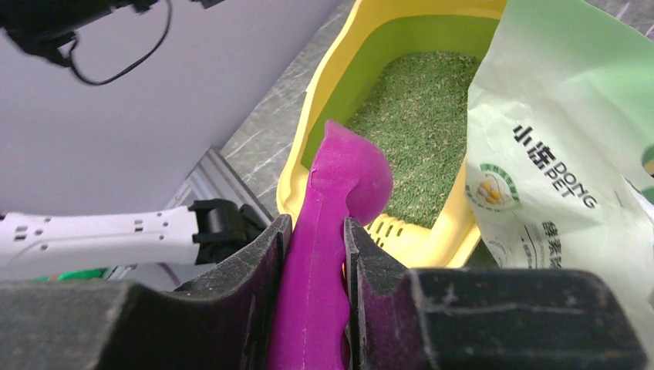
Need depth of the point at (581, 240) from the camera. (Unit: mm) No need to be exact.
~209 mm
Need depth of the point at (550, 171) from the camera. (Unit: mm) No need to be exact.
~216 mm
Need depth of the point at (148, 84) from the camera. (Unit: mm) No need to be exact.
~582 mm
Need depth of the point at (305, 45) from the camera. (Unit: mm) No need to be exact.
~707 mm
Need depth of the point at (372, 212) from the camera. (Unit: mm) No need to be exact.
~189 mm
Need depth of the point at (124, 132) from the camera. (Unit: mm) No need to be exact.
~600 mm
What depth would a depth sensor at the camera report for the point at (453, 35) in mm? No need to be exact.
~466 mm
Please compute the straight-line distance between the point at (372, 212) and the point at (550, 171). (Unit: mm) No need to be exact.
~125 mm
